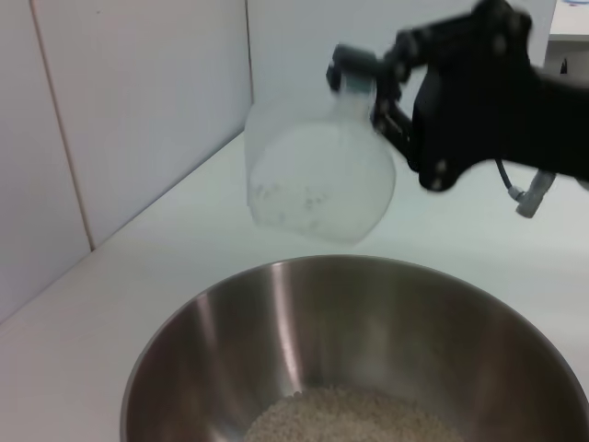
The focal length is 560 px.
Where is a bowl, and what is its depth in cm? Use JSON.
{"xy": [403, 331], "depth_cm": 36.0}
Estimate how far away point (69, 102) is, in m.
0.489
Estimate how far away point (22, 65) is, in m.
0.436
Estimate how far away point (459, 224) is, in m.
0.570
